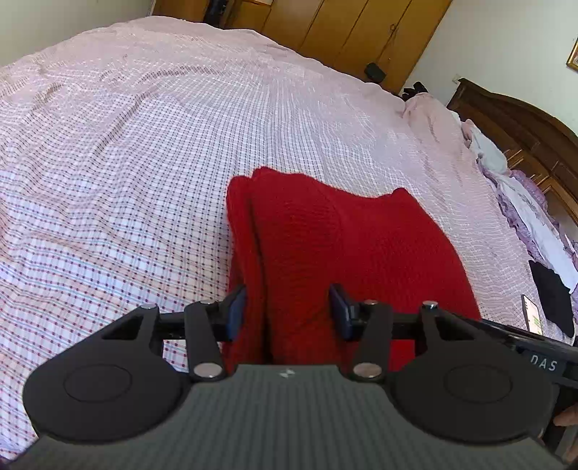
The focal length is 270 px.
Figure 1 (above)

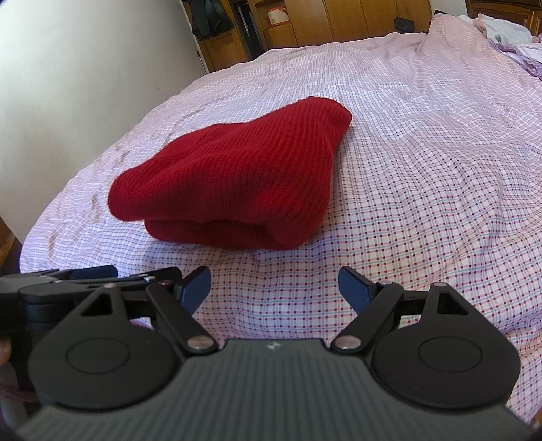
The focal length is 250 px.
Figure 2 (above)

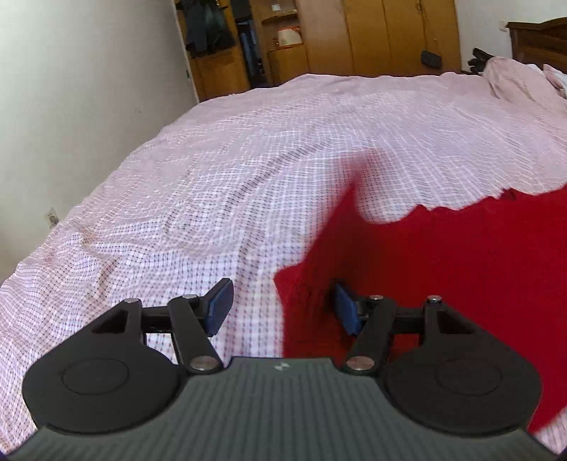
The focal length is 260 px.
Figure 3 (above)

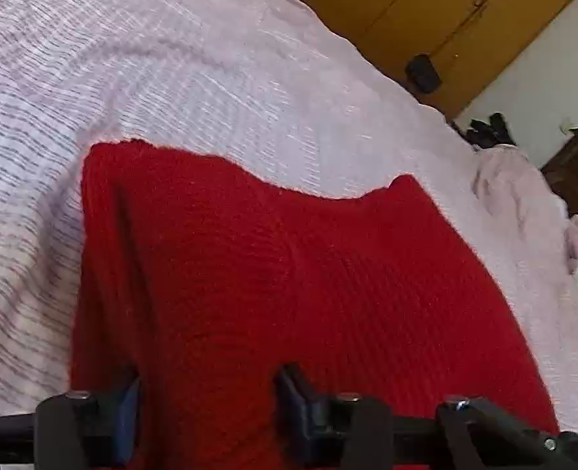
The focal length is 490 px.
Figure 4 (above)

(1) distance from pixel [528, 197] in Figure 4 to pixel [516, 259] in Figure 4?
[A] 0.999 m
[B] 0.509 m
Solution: [B] 0.509 m
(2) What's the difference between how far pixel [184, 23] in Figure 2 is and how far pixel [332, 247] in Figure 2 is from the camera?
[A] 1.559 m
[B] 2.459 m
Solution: [B] 2.459 m
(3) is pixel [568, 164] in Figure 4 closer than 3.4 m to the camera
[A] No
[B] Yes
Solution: [B] Yes
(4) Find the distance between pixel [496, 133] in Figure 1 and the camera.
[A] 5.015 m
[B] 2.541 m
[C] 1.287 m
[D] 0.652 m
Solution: [C] 1.287 m
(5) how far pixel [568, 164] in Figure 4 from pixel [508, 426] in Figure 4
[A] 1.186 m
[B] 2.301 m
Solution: [B] 2.301 m
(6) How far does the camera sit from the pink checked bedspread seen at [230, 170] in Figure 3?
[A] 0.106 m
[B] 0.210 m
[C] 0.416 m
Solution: [C] 0.416 m
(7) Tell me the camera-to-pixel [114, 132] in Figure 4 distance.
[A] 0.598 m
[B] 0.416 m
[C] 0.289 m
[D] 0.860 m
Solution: [C] 0.289 m
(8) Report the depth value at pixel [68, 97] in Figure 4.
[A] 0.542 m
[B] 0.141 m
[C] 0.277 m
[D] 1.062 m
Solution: [C] 0.277 m
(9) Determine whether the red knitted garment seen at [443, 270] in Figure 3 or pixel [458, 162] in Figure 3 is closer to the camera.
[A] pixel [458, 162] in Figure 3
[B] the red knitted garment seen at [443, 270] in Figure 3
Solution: [B] the red knitted garment seen at [443, 270] in Figure 3
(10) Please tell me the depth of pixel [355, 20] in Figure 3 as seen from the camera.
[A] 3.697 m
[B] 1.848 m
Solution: [B] 1.848 m
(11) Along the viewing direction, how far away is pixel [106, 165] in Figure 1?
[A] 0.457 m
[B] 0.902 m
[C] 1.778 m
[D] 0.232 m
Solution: [D] 0.232 m
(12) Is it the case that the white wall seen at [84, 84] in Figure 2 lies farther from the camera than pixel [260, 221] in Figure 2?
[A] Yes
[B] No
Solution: [A] Yes
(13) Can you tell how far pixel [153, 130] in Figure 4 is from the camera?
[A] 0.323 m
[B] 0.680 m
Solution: [A] 0.323 m
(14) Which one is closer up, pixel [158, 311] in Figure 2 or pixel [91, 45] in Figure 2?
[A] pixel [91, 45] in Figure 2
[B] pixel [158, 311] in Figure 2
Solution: [B] pixel [158, 311] in Figure 2
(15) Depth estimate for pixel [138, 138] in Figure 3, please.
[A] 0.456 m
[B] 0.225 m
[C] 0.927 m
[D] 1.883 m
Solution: [D] 1.883 m
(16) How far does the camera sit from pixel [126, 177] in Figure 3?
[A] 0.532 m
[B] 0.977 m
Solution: [A] 0.532 m
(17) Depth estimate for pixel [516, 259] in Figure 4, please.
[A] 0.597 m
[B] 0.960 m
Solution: [B] 0.960 m
